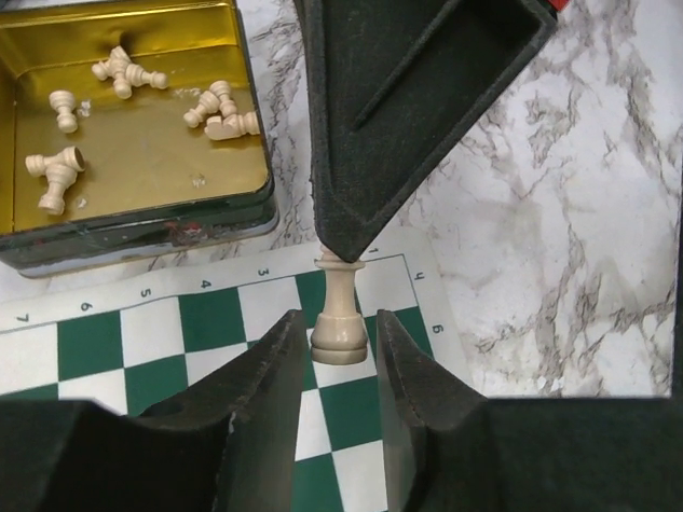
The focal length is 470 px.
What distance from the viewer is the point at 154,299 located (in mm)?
297

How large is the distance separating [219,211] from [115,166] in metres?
0.107

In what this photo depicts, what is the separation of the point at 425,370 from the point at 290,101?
0.311 metres

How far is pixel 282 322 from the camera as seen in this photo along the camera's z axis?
13.1 cm

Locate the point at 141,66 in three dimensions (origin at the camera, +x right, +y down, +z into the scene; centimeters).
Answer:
(-15.4, -14.7, 36.7)

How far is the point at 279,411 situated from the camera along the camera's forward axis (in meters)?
0.096

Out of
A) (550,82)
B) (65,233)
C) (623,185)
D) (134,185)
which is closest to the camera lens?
(65,233)

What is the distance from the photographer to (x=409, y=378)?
89 mm

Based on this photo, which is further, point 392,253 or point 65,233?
point 392,253

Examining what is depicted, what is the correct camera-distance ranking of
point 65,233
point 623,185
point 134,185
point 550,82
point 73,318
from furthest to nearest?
point 550,82 > point 623,185 > point 134,185 > point 73,318 > point 65,233

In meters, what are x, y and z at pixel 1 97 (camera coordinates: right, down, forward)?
(-0.232, -0.108, 0.328)

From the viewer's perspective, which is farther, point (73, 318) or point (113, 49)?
point (113, 49)

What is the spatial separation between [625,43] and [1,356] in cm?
53.4

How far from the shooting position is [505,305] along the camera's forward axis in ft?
1.007

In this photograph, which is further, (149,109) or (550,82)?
(550,82)

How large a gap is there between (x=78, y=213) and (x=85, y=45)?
13.2 cm

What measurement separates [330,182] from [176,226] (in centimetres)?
18.2

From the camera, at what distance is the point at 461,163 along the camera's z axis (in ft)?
1.146

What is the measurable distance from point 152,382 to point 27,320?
0.290ft

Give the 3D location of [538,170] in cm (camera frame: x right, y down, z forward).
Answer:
(15.1, -6.5, 35.0)

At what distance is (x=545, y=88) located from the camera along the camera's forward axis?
1.252 ft

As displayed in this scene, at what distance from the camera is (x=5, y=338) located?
286 millimetres

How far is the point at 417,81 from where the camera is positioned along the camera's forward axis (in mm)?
125
